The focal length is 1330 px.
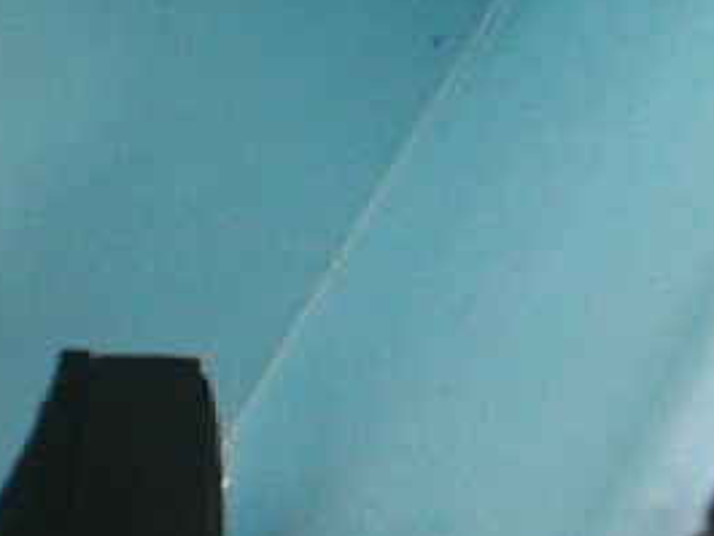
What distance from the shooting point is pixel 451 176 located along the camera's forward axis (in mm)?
165

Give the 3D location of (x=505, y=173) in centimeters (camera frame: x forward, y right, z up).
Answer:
(14.6, 1.6, 1.0)

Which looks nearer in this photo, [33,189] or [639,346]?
[639,346]

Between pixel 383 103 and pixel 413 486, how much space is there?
8.7cm

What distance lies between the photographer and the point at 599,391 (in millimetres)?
87

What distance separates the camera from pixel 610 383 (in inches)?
3.40

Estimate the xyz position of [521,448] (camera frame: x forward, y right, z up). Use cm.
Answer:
(9.4, 1.1, -1.2)

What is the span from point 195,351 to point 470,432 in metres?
0.088

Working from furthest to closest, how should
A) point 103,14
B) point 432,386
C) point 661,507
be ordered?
point 103,14, point 432,386, point 661,507

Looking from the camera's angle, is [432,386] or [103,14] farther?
[103,14]

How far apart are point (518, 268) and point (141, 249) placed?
3.10 inches

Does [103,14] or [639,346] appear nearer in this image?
[639,346]

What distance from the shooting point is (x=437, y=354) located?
5.16 inches

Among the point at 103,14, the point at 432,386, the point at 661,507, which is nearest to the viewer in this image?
the point at 661,507

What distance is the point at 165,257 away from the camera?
18.8cm

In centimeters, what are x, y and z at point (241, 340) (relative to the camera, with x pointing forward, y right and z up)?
(19.1, -1.6, -1.0)

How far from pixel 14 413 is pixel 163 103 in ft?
0.154

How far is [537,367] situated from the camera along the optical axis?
0.102 meters

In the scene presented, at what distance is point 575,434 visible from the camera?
0.284ft

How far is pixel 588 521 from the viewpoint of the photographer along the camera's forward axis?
78 mm

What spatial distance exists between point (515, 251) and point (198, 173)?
0.236ft

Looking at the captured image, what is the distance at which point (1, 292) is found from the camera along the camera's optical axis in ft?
0.607
